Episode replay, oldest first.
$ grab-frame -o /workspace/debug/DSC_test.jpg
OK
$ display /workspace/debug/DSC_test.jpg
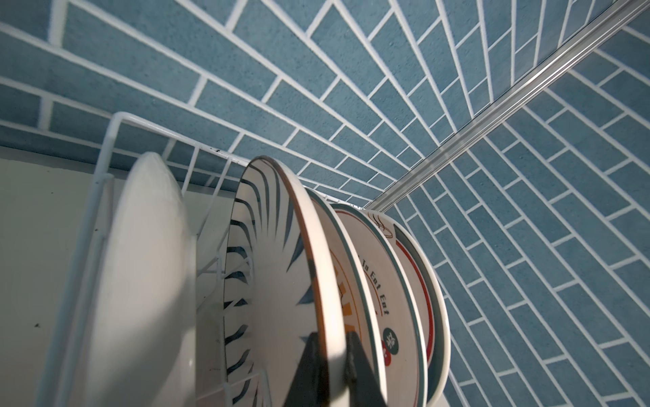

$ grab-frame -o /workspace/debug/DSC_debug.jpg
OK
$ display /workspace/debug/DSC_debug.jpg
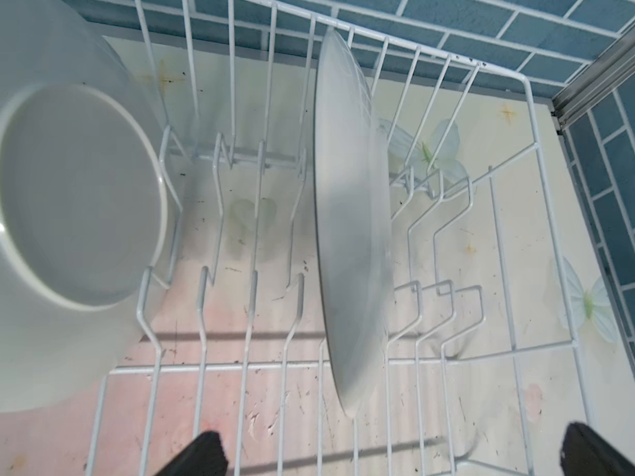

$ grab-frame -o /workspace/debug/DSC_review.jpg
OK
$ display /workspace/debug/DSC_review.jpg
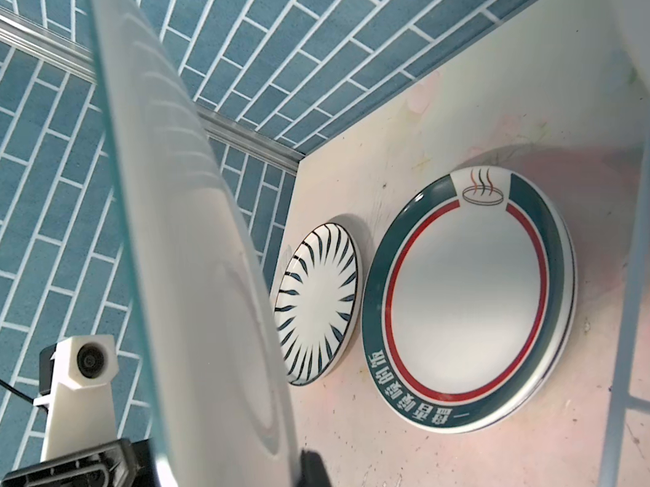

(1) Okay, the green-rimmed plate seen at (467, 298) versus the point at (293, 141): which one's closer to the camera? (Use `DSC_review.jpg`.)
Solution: The green-rimmed plate seen at (467, 298)
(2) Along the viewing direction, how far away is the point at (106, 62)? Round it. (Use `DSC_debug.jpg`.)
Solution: ~0.22 meters
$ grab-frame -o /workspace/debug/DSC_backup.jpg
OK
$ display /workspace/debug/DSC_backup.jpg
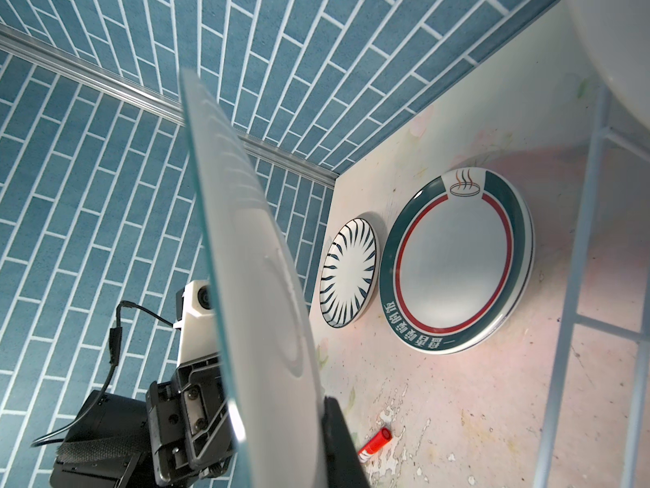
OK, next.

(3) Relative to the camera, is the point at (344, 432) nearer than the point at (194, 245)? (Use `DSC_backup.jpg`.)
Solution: Yes
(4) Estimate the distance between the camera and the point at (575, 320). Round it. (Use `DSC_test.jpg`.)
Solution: ~0.40 meters
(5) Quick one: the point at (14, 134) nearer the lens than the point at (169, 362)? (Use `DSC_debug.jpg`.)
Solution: Yes
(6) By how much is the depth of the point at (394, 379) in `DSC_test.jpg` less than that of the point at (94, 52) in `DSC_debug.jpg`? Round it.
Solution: 0.04 meters
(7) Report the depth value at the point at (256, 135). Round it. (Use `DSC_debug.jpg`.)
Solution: ~0.34 meters
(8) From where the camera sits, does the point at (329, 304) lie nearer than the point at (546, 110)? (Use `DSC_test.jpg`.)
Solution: Yes
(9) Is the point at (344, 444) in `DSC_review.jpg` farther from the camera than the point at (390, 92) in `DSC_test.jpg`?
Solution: Yes
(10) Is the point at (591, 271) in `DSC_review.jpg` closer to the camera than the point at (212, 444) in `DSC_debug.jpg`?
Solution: No
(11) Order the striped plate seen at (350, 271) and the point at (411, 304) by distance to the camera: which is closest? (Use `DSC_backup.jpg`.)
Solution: The point at (411, 304)
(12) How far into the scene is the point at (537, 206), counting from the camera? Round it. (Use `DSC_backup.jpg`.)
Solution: ~0.28 meters
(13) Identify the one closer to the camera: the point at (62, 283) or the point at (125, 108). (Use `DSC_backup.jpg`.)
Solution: The point at (62, 283)
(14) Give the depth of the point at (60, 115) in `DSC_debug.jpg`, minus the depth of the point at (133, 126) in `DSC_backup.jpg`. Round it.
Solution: -0.44 meters
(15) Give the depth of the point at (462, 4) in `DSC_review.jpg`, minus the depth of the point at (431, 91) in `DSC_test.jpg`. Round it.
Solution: 0.08 meters
